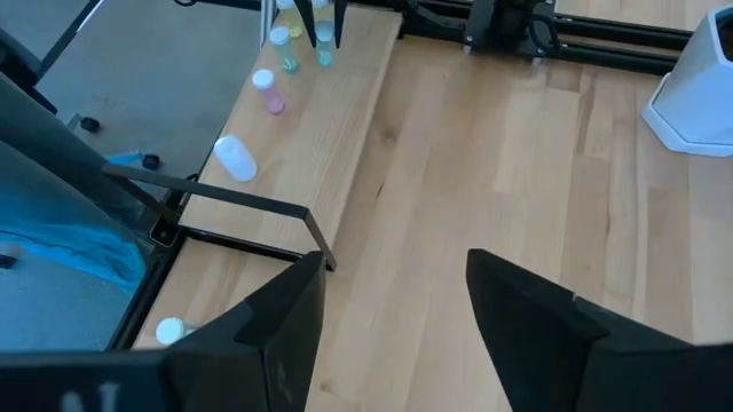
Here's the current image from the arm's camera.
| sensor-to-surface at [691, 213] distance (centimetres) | 45.6 |
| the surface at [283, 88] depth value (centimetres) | 53.2 |
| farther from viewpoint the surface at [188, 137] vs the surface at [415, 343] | surface at [188, 137] |
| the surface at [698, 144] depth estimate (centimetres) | 46.9 |
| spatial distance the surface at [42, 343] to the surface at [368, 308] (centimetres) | 150.3 |
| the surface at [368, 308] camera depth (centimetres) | 44.2 |
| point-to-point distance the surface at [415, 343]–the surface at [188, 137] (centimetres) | 154.1 |
